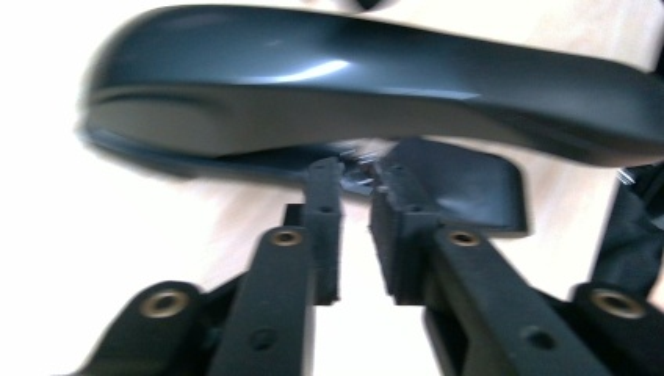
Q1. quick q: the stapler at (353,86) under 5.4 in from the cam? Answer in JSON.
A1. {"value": true}

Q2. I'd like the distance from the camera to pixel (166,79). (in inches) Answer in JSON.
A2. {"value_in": 3.9}

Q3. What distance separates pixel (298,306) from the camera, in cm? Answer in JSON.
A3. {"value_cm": 5.7}

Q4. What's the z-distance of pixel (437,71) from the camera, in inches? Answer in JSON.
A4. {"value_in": 3.7}

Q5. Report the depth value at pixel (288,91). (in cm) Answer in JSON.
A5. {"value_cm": 9.6}

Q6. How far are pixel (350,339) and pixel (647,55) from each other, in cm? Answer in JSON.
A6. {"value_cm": 35.8}

